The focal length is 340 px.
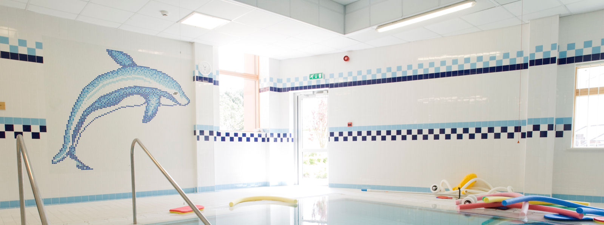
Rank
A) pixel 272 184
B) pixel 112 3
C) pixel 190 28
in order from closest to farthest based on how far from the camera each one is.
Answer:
1. pixel 112 3
2. pixel 190 28
3. pixel 272 184

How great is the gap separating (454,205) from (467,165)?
4.67ft

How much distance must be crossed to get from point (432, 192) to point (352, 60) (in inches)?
117

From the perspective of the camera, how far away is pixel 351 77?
704cm

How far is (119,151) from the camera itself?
18.0ft

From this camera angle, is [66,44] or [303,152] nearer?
[66,44]

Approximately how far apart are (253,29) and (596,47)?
506 cm

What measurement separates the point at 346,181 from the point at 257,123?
2379mm

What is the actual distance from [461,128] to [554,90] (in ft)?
4.63

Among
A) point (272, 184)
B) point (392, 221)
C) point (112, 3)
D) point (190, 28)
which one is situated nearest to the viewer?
point (392, 221)

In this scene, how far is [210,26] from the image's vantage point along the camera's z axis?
5.46 metres

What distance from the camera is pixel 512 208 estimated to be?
422 cm

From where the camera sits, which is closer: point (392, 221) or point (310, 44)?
point (392, 221)

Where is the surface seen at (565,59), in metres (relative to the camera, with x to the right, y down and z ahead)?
(3.89, -0.78, 5.07)

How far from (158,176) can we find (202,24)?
8.78ft

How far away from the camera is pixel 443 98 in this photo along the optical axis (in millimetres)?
6016

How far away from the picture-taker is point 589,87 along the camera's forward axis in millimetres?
5016

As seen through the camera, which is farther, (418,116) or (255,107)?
(255,107)

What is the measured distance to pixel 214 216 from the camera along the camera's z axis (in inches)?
151

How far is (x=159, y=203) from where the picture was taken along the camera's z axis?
497 centimetres

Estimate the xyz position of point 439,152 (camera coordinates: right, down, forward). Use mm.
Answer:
(2406, 700, 6020)

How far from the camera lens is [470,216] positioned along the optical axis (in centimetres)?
385

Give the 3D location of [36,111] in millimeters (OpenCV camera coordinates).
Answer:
(-3702, -16, 4793)
